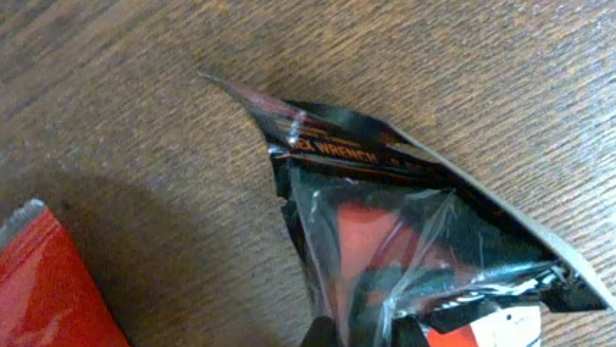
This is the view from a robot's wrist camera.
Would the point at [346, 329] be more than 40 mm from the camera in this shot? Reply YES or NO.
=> YES
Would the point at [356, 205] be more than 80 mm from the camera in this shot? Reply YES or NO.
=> YES
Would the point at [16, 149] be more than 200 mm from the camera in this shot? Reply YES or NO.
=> NO
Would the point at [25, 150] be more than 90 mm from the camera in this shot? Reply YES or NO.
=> YES
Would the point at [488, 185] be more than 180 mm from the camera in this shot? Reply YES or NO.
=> NO
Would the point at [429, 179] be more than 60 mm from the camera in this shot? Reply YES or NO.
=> YES
